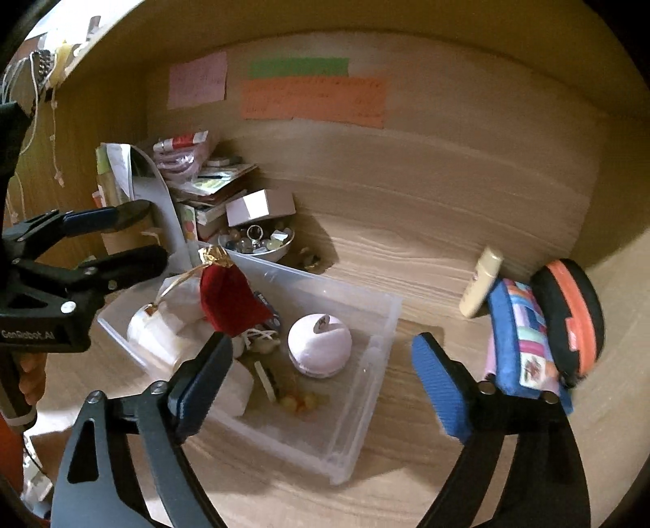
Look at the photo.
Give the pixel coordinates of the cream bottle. column 481, row 284
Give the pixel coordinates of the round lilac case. column 319, row 345
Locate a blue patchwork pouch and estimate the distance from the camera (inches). column 519, row 345, 7.3 in
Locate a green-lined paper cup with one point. green-lined paper cup not found
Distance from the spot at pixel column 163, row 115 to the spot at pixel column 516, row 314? roughly 25.3 in
